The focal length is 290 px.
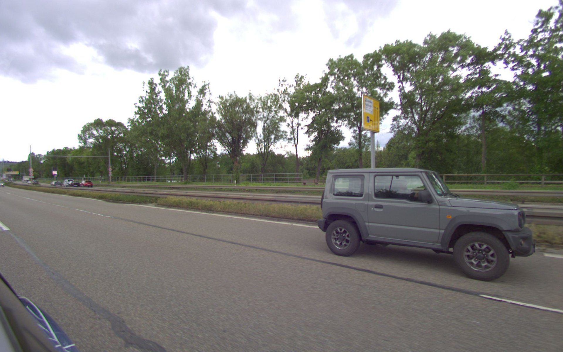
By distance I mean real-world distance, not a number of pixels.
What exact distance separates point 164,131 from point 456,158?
34.1 metres

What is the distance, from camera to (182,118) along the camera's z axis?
157 ft

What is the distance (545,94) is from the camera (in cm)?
2381

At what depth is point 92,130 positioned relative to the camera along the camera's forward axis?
6507 centimetres

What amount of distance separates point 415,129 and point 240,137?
63.8 ft

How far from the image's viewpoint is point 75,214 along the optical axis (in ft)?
44.7

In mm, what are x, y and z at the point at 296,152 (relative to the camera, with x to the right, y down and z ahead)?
(2444, -2720, 37246)

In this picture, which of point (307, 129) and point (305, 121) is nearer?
point (307, 129)

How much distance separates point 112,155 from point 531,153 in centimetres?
7421

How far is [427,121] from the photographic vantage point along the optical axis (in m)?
28.5

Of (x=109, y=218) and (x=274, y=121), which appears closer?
(x=109, y=218)

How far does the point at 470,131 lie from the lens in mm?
31140

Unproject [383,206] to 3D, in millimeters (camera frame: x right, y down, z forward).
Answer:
(1900, 554, 5243)

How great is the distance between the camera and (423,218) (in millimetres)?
4941

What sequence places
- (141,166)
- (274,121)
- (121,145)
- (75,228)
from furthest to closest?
1. (121,145)
2. (141,166)
3. (274,121)
4. (75,228)

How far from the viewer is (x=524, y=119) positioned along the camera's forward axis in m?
26.5

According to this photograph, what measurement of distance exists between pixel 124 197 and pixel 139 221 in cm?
1255

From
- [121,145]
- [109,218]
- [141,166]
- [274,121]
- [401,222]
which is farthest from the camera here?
[121,145]

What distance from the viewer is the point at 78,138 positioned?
64999mm

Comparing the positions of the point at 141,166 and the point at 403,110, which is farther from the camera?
the point at 141,166

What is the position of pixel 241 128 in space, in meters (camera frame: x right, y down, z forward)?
(-4.33, -5.49, 35.69)

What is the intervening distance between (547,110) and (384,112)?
38.6ft

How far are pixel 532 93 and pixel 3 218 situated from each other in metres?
32.0
